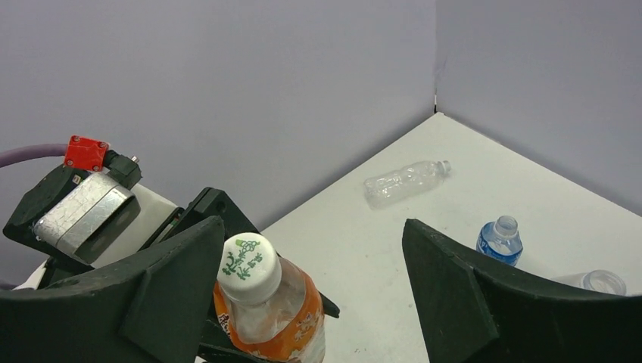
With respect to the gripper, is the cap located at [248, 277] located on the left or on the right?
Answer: Left, judging by the image.
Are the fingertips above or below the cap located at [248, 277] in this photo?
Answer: The fingertips appear above the cap located at [248, 277] in the photo.
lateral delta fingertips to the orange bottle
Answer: Something like 2.3 cm to the left.
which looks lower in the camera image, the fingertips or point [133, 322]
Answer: In the camera image, point [133, 322] appears lower than the fingertips.
